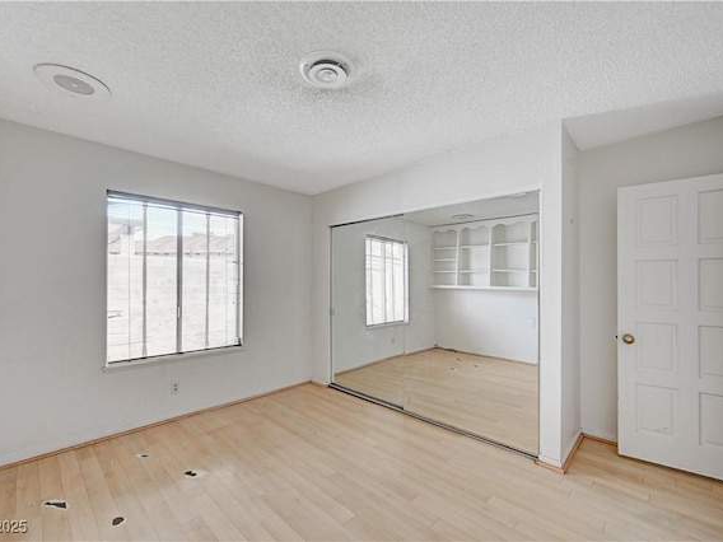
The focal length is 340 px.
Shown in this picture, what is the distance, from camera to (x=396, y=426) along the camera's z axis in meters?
3.17

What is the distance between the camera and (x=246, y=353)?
3876mm

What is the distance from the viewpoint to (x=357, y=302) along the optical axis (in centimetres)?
436

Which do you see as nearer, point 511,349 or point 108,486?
point 108,486

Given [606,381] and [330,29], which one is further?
[606,381]

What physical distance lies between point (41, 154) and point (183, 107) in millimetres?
1366

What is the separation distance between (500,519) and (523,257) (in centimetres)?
194

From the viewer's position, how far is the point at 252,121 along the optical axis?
98.5 inches

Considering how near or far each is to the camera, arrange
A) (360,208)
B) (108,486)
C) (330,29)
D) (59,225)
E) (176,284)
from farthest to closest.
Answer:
(360,208), (176,284), (59,225), (108,486), (330,29)

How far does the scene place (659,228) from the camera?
2.52 m

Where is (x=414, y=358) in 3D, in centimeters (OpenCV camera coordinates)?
(61, 101, 388)

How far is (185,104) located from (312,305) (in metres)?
2.87

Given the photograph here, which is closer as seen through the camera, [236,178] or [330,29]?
[330,29]

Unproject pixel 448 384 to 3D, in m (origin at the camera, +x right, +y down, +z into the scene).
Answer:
(0.96, 1.25, 3.68)

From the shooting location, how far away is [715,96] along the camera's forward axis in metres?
2.12

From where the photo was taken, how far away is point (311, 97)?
2160mm

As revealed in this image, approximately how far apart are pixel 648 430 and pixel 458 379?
1595mm

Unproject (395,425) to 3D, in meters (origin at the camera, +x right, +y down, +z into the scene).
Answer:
(0.32, 1.47, 3.20)

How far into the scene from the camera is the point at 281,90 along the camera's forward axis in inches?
82.1

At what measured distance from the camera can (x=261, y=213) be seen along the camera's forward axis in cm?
407

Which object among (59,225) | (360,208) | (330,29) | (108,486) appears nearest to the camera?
(330,29)

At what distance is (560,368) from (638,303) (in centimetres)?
84

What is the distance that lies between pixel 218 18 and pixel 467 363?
3534mm
